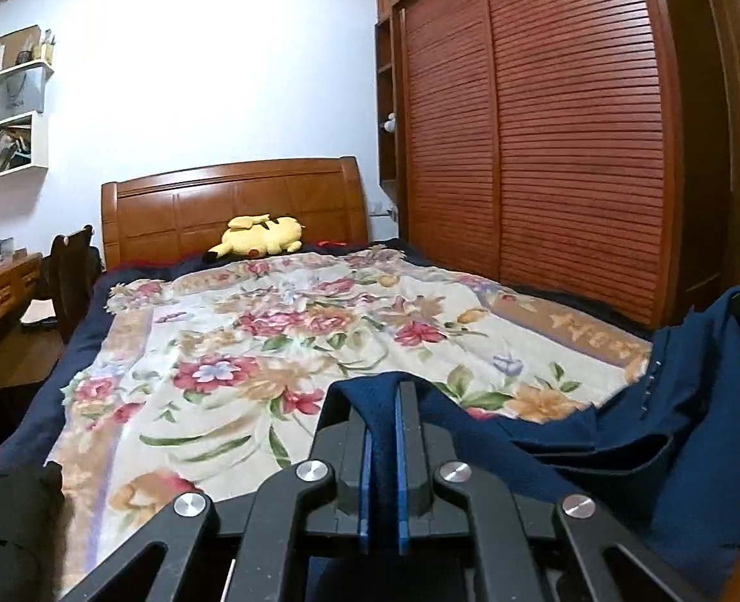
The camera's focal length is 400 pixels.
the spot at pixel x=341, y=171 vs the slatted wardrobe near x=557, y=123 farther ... spot at pixel x=341, y=171
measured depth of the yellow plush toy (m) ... 1.8
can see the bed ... yes
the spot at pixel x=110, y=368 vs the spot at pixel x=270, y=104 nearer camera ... spot at pixel x=110, y=368
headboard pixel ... x=235, y=200
